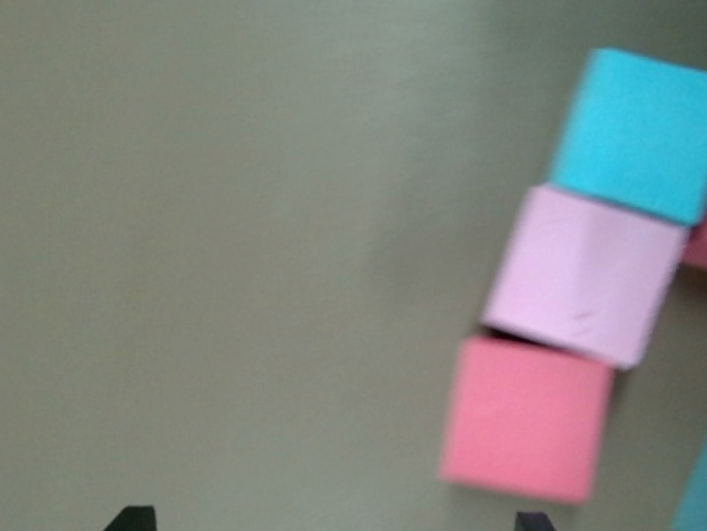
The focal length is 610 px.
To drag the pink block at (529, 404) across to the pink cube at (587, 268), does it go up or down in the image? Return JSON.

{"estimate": "up"}

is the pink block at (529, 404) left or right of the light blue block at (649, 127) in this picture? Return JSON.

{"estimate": "left"}

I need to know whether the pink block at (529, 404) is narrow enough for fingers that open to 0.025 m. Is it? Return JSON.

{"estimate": false}

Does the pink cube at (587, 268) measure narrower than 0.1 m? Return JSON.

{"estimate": true}

